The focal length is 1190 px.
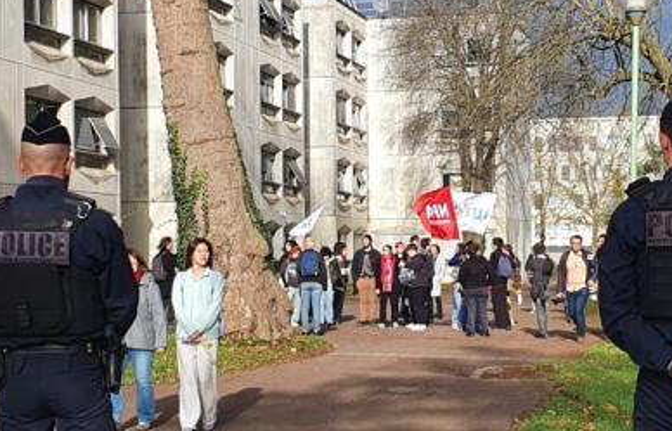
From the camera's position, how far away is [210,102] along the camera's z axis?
700 inches

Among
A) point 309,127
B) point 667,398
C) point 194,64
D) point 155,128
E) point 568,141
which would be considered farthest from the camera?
point 309,127

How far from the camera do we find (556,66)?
2388 centimetres

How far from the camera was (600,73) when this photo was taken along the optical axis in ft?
80.4

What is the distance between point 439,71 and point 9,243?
40.2 metres

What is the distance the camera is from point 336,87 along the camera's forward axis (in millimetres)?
60802

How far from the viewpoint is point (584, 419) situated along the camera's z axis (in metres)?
10.6

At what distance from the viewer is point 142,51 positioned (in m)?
43.7

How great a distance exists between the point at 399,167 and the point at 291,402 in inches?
2132

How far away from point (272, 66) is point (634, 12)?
34492mm

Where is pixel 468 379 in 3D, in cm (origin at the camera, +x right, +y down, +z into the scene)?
(157, 195, 1411)

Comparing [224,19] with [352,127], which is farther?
[352,127]

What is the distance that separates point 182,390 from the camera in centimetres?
1014

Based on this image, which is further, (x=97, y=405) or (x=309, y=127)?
(x=309, y=127)

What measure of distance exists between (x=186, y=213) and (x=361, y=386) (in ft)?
18.5

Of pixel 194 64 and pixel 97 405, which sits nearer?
pixel 97 405

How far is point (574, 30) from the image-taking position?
23564mm

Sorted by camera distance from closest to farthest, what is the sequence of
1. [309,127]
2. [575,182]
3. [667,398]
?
[667,398]
[309,127]
[575,182]

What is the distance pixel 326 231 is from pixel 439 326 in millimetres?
34434

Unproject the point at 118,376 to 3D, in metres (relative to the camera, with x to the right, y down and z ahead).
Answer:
(-0.85, 0.63, 4.68)

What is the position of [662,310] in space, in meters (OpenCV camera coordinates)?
(1.13, 0.33, 4.09)

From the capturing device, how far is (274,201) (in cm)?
5300

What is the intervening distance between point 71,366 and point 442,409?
7628 mm
